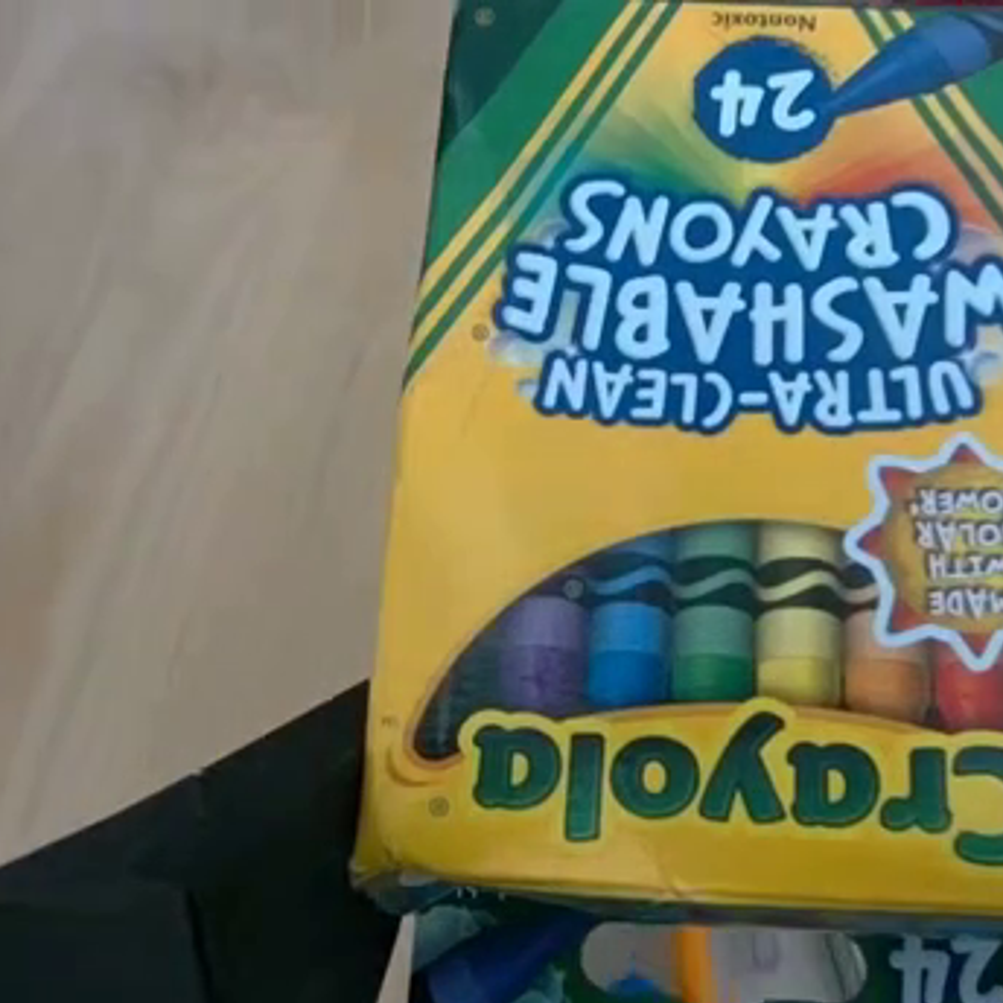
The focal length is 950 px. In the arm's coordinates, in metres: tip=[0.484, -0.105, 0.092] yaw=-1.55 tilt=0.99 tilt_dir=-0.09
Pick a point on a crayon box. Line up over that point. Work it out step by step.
Crayon box: at (759, 438)
Spot straight below the gripper: (730, 691)
Gap right in the picture ≈ -0.005 m, ignoring height (the point only appears right of the landing spot because of the viewpoint)
Gap up in the picture ≈ 0.009 m
Picture right, in the arm's axes = (cos(yaw), sin(yaw)) = (cos(-1.55), sin(-1.55)) = (0.021, -1.000)
Picture up, in the arm's axes = (-sin(yaw), cos(yaw)) = (1.000, 0.021)
Move = gap right × picture right + gap up × picture up = -0.005 × (0.021, -1.000) + 0.009 × (1.000, 0.021) = (0.009, 0.005) m
Goal = tip + move = (0.484, -0.105) + (0.009, 0.005) = (0.493, -0.100) m
Distance to move = √(0.009² + 0.005²) = 0.010 m
Lined up to begin with (within 0.02 m)? 0.010 < 0.02, so yes
